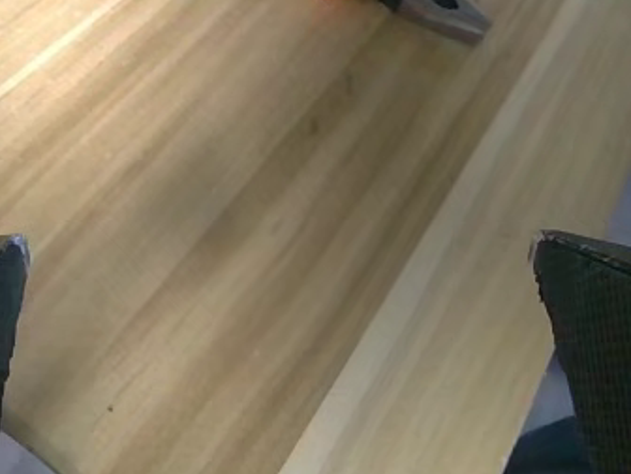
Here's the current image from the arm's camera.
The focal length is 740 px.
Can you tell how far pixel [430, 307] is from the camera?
Looking through the camera, pixel [430, 307] is about 25.3 cm away.

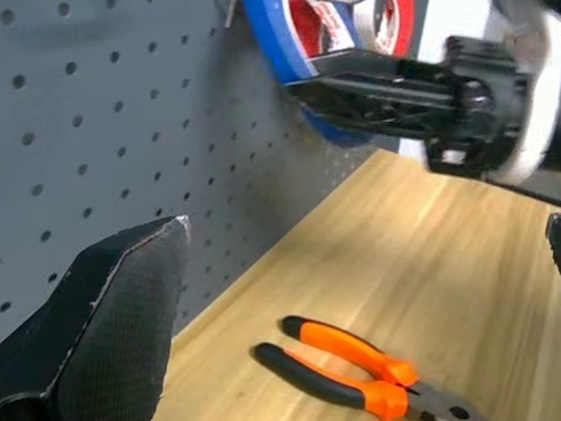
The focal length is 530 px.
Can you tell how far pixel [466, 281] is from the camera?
Looking through the camera, pixel [466, 281] is about 44.3 cm away.

